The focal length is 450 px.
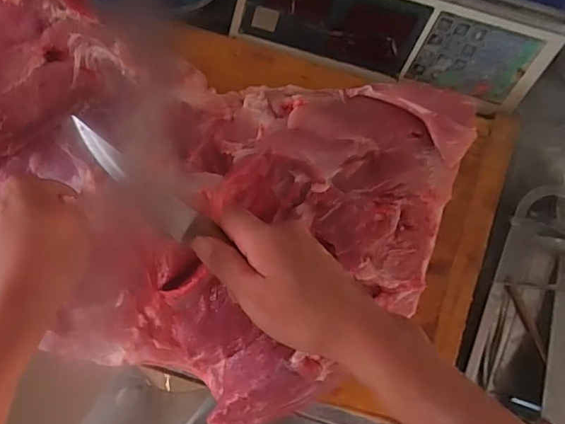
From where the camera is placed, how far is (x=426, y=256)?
51.3 centimetres

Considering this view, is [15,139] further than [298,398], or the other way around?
[298,398]

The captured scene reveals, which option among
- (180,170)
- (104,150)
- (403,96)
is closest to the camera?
(104,150)

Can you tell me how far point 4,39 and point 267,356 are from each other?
35.1 cm

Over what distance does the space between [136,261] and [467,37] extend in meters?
0.409

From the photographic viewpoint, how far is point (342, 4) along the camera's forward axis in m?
0.490

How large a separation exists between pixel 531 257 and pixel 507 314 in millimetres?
73

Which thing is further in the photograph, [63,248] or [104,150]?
[104,150]

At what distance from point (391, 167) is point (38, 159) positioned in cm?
33.1

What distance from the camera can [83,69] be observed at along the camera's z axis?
369mm

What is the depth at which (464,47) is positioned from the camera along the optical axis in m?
0.519

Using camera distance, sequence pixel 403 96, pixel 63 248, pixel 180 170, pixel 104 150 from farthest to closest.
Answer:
pixel 403 96 → pixel 180 170 → pixel 104 150 → pixel 63 248

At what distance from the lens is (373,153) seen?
45.4 centimetres

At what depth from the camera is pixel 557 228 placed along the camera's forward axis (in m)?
0.573

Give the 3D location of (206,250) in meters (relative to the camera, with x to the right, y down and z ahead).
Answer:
(-0.060, 0.030, 0.347)

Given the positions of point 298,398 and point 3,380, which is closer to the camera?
point 3,380

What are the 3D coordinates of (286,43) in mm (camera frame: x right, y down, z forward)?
(1, -193, 524)

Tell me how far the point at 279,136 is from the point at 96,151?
170 millimetres

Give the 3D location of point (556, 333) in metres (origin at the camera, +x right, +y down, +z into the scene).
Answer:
(0.308, 0.140, 0.592)

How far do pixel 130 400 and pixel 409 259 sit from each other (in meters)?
0.561

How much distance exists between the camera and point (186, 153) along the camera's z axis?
1.358 ft

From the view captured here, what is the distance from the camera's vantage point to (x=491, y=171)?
0.546 m

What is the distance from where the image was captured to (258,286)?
312 millimetres
